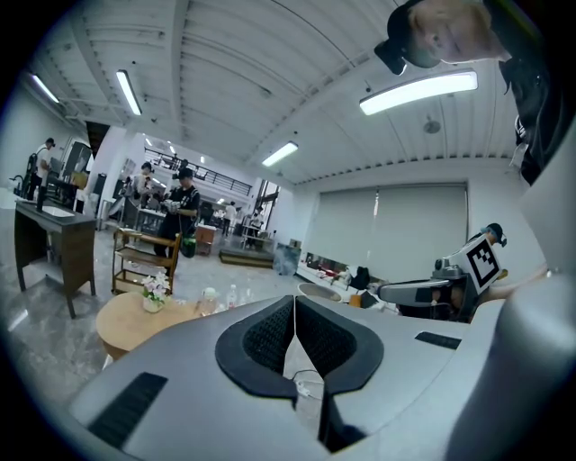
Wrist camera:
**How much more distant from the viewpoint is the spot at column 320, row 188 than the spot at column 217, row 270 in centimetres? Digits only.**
121

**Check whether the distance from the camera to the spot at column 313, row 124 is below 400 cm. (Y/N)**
Y

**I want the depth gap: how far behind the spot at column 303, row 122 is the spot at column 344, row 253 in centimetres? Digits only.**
115

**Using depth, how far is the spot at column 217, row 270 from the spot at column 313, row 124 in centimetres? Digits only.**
321

